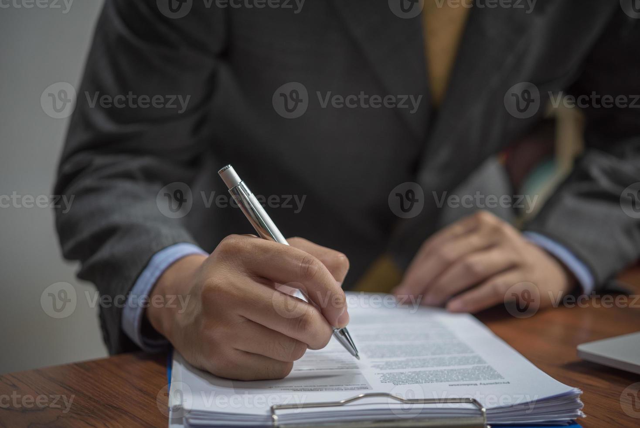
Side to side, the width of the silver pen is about 1.0 cm.
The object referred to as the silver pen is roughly 12.6 cm long.
